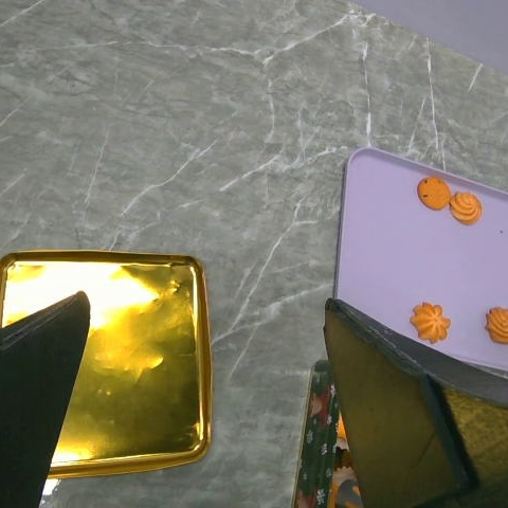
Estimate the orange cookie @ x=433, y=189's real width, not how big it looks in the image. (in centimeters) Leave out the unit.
4.1
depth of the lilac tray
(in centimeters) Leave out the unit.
45.8
